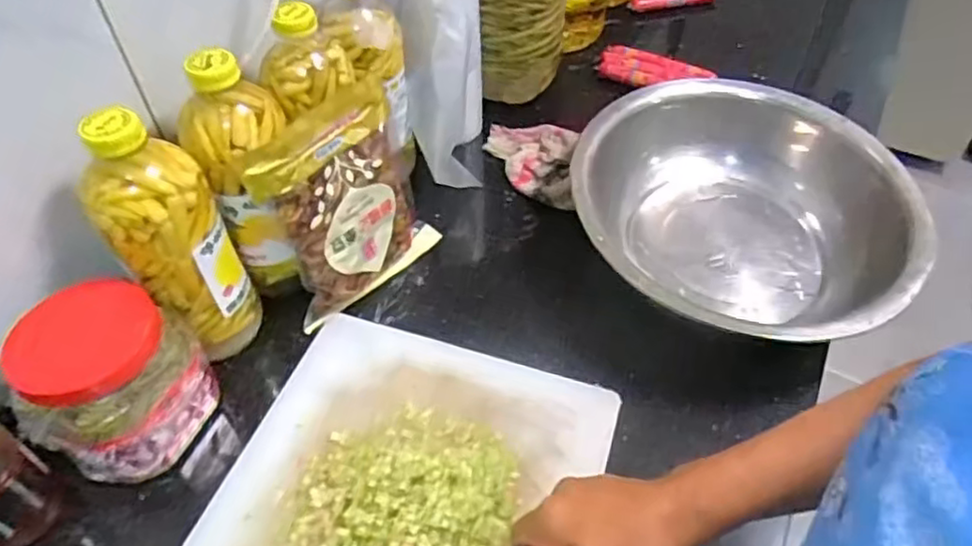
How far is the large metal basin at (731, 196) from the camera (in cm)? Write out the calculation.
Endpoints: (574, 150), (932, 270)
Real size ≈ 41.6 cm
Size in the image = √((932 - 574)² + (270 - 150)²) = 378 px
Focal length ≈ 660 px
Depth = focal length · real size / size in the image = 660 · 41.6 / 378 = 72.6 cm
